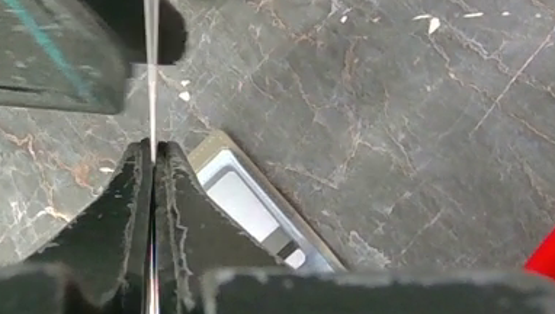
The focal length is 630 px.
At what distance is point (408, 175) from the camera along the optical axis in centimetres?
29.5

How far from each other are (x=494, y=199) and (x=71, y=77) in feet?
0.693

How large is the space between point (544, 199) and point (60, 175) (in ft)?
0.782

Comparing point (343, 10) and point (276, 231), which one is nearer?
point (276, 231)

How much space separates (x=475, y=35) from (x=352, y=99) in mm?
61

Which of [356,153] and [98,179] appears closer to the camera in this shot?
[356,153]

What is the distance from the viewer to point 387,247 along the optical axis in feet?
0.953

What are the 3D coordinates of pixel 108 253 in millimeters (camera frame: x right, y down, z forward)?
(-22, 13, 81)

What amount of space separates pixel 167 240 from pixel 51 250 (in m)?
0.016

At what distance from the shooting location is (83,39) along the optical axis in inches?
4.52

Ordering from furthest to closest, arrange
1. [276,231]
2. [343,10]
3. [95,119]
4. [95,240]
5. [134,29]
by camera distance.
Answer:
1. [95,119]
2. [343,10]
3. [276,231]
4. [134,29]
5. [95,240]

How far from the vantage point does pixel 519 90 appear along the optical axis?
0.952ft

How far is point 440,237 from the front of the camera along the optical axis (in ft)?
0.937

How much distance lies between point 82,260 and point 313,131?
0.783 feet

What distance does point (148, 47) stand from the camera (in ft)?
0.527

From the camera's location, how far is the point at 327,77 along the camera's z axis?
316 millimetres

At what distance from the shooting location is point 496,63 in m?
0.296

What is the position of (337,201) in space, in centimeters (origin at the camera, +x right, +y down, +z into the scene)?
(2.6, 1.9, 30.1)

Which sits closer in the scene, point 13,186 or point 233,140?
point 233,140

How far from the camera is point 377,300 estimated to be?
3.5 centimetres

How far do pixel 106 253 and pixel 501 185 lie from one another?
0.232m

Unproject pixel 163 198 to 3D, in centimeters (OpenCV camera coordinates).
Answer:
(-1.9, 0.7, 10.6)

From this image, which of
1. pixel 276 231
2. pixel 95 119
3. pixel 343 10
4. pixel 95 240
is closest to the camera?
pixel 95 240
